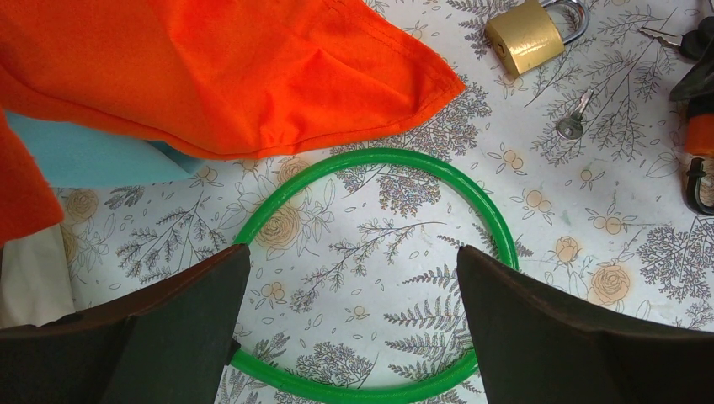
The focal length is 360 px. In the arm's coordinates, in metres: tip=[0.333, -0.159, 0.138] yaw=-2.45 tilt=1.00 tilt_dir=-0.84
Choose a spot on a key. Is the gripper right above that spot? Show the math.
Key: at (568, 126)
Going straight down, the gripper lands at: (364, 252)
Error right in the image ≈ 0.155 m
Error up in the image ≈ 0.095 m
Image right, in the arm's axes = (cos(yaw), sin(yaw)) = (cos(-2.45), sin(-2.45)) = (-0.770, -0.638)
Image up, in the arm's axes = (-sin(yaw), cos(yaw)) = (0.638, -0.770)
Move = error right * image right + error up * image up = 0.155 * (-0.770, -0.638) + 0.095 * (0.638, -0.770) = (-0.059, -0.172) m
New position = tip + move = (0.333, -0.159) + (-0.059, -0.172) = (0.274, -0.331) m
Distance to move = sqrt((-0.059)^2 + (-0.172)^2) = 0.182 m
Lined up (within 0.02 m)? 0.182 >= 0.02, so no
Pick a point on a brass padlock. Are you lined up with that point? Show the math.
Brass padlock: at (524, 37)
Going straight down, the gripper lands at: (364, 252)
Error right in the image ≈ 0.117 m
Error up in the image ≈ 0.155 m
Image right, in the arm's axes = (cos(yaw), sin(yaw)) = (cos(-2.45), sin(-2.45)) = (-0.770, -0.638)
Image up, in the arm's axes = (-sin(yaw), cos(yaw)) = (0.638, -0.770)
Move = error right * image right + error up * image up = 0.117 * (-0.770, -0.638) + 0.155 * (0.638, -0.770) = (0.009, -0.194) m
New position = tip + move = (0.333, -0.159) + (0.009, -0.194) = (0.342, -0.353) m
Distance to move = sqrt(0.009^2 + (-0.194)^2) = 0.194 m
Lined up (within 0.02 m)? 0.194 >= 0.02, so no
